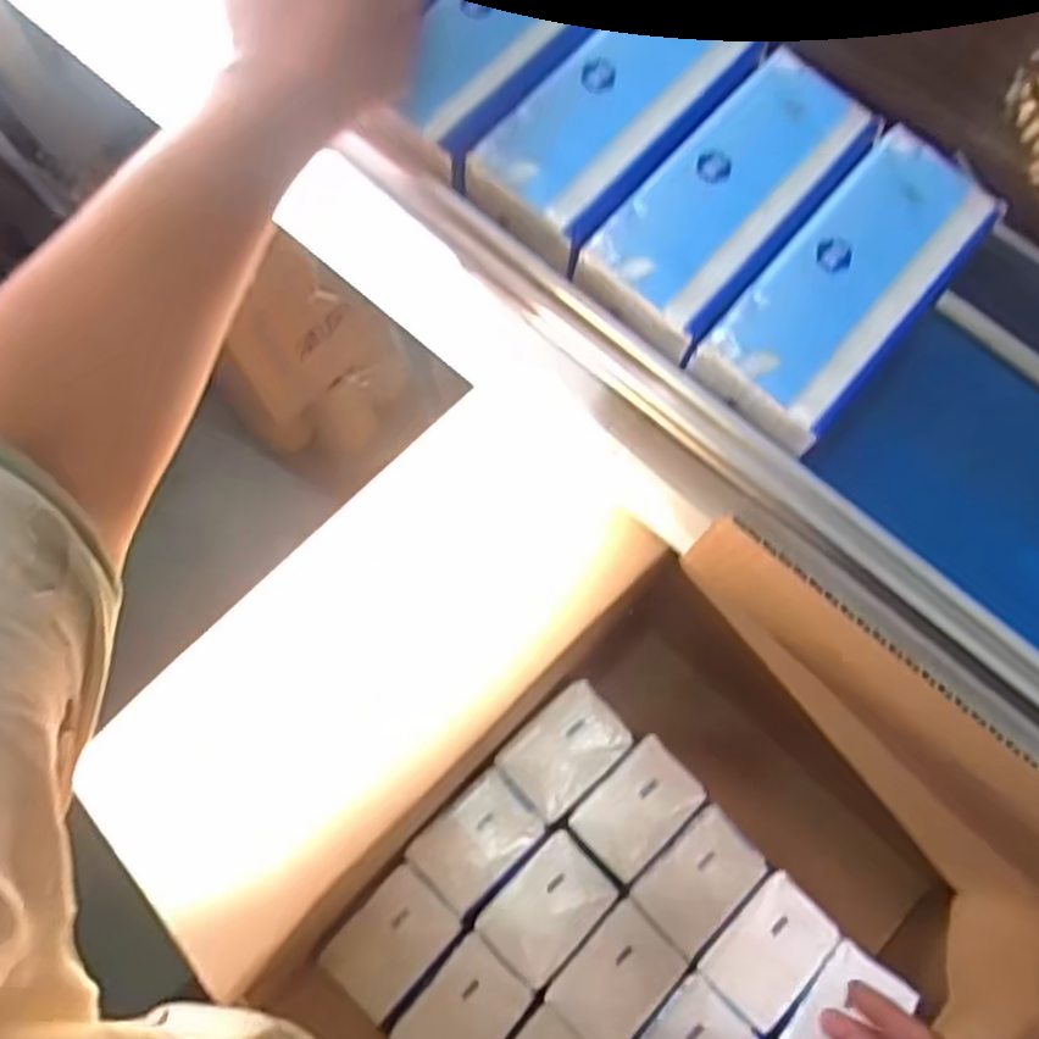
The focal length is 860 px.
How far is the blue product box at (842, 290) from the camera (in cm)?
36.4
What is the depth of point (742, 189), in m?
0.363
